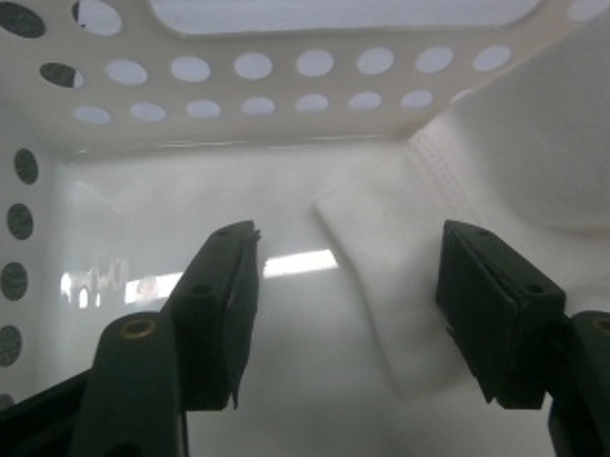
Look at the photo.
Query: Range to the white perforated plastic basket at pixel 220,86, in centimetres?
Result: 10 cm, roughly.
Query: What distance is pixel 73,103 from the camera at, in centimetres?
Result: 10 cm.
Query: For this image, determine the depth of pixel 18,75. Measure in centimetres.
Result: It's about 9 cm away.
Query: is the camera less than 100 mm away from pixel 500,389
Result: Yes
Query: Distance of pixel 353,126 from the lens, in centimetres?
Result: Depth: 12 cm.
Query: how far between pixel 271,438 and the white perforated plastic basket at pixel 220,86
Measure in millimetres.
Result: Somewhere around 86 mm.
